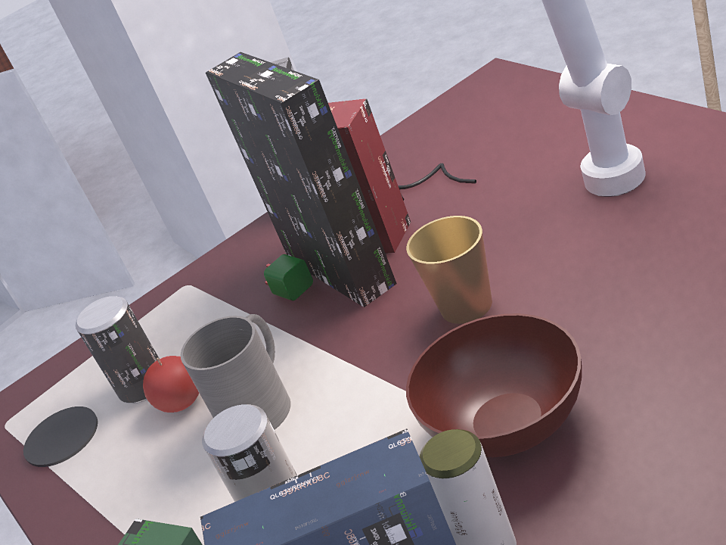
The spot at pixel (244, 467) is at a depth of 3.2 feet.
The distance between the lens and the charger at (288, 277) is 4.4 feet.
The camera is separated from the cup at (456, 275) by 3.8 feet.
